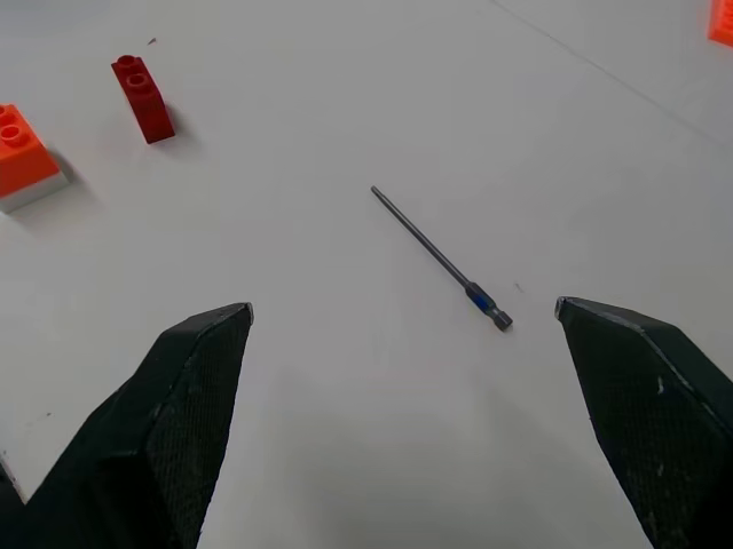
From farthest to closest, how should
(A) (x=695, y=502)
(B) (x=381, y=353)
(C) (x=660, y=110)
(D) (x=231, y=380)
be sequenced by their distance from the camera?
1. (C) (x=660, y=110)
2. (B) (x=381, y=353)
3. (D) (x=231, y=380)
4. (A) (x=695, y=502)

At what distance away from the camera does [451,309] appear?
0.718ft

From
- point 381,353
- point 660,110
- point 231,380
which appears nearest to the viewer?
point 231,380

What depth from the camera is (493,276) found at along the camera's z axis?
232 millimetres

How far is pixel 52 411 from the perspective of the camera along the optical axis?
0.174 m

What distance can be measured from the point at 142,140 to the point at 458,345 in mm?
199

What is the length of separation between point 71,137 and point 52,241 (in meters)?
0.066

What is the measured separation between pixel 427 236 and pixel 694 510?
7.29 inches

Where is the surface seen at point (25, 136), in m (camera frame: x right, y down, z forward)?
(-0.150, -0.062, 0.199)

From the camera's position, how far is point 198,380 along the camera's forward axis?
0.072 metres

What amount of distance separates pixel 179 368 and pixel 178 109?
0.233m

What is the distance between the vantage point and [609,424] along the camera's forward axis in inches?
3.18

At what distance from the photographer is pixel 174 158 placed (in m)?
0.241

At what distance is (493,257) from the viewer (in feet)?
0.783

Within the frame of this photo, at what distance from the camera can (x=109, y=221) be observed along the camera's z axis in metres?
0.218

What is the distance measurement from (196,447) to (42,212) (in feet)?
0.664

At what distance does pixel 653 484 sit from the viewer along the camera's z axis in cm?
6.9

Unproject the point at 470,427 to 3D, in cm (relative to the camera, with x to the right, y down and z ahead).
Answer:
(4.3, 6.0, 17.6)

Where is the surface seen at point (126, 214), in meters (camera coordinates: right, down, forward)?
(-0.116, -0.030, 0.221)

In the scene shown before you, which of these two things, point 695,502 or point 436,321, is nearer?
point 695,502

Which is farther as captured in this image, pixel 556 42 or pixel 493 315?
pixel 556 42

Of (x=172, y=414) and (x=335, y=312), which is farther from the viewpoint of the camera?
(x=335, y=312)
